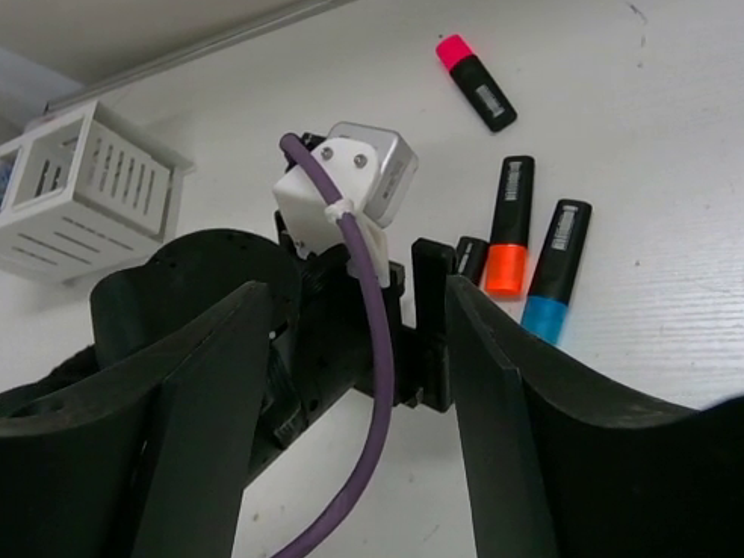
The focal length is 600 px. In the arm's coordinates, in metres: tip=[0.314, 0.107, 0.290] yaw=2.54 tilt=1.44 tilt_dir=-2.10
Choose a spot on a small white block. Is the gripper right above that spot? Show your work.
Small white block: at (359, 170)
Going straight down, the gripper lands at: (590, 452)
Offset right in the picture ≈ -0.041 m
Offset up in the picture ≈ 0.095 m
Picture right, in the arm's axes = (cos(yaw), sin(yaw)) = (cos(2.54), sin(2.54)) = (-0.824, 0.566)
Picture up, in the arm's axes = (-sin(yaw), cos(yaw)) = (-0.566, -0.824)
Move = offset right × picture right + offset up × picture up = -0.041 × (-0.824, 0.566) + 0.095 × (-0.566, -0.824) = (-0.020, -0.101) m
New position = tip + move = (0.314, 0.107) + (-0.020, -0.101) = (0.294, 0.006) m
Distance to move = √((-0.020)² + (-0.101)²) = 0.103 m
Lined up (within 0.02 m)? 0.103 ≥ 0.02, so no
